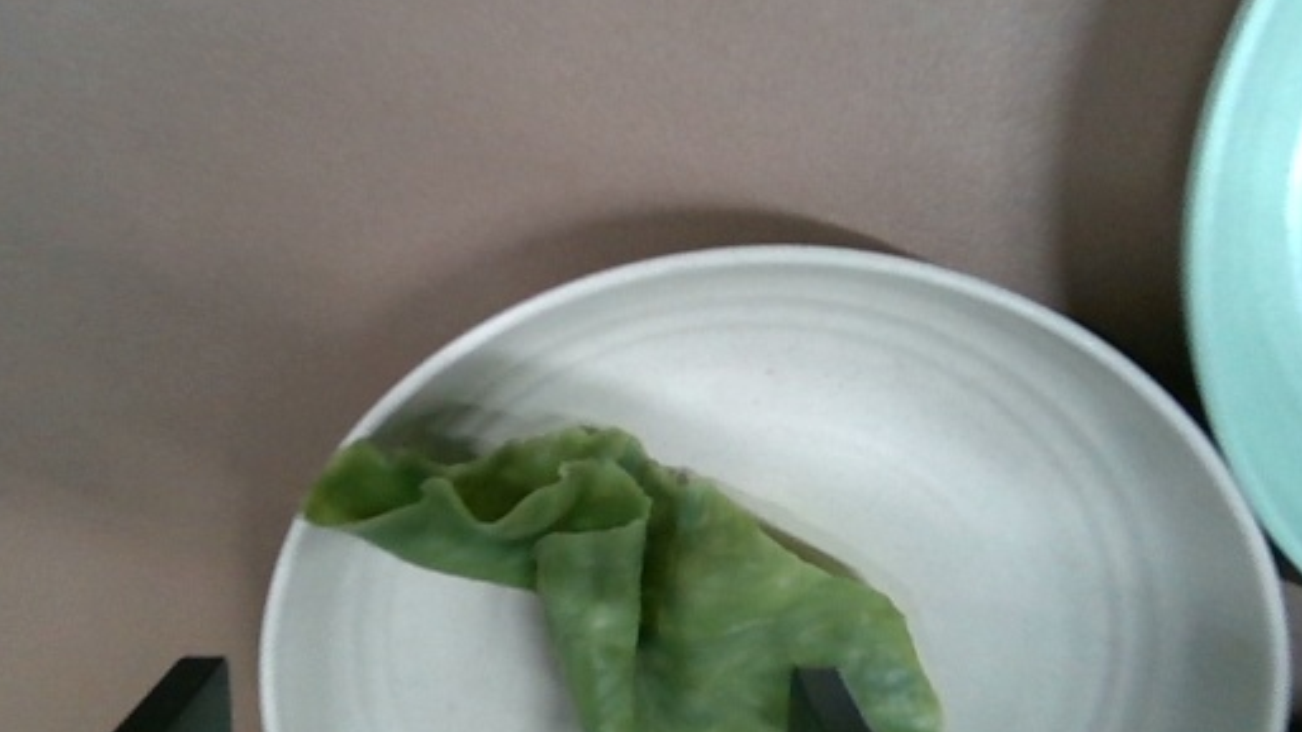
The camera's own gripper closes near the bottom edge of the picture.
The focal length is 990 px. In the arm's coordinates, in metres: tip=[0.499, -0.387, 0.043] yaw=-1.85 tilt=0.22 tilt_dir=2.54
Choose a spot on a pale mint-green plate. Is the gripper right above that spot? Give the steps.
Pale mint-green plate: at (1283, 181)
Going straight down, the gripper lands at: (531, 613)
Gap right in the picture ≈ 0.127 m
Gap up in the picture ≈ 0.085 m
Picture right, in the arm's axes = (cos(yaw), sin(yaw)) = (cos(-1.85), sin(-1.85)) = (-0.276, -0.961)
Picture up, in the arm's axes = (-sin(yaw), cos(yaw)) = (0.961, -0.276)
Move = gap right · picture right + gap up · picture up = 0.127 · (-0.276, -0.961) + 0.085 · (0.961, -0.276) = (0.047, -0.146) m
Goal = tip + move = (0.499, -0.387) + (0.047, -0.146) = (0.546, -0.533) m
Length of the move = √(0.047² + (-0.146)²) = 0.153 m
Lined up (within 0.02 m)? 0.153 ≥ 0.02, so no
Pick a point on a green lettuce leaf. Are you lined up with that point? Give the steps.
Green lettuce leaf: at (685, 614)
Going straight down, the gripper lands at: (531, 613)
Gap right in the picture ≈ 0.030 m
Gap up in the picture ≈ 0.000 m
Picture right, in the arm's axes = (cos(yaw), sin(yaw)) = (cos(-1.85), sin(-1.85)) = (-0.276, -0.961)
Picture up, in the arm's axes = (-sin(yaw), cos(yaw)) = (0.961, -0.276)
Move = gap right · picture right + gap up · picture up = 0.030 · (-0.276, -0.961) + 0.000 · (0.961, -0.276) = (-0.008, -0.029) m
Goal = tip + move = (0.499, -0.387) + (-0.008, -0.029) = (0.491, -0.416) m
Length of the move = √((-0.008)² + (-0.029)²) = 0.030 m
Lined up (within 0.02 m)? 0.030 ≥ 0.02, so no
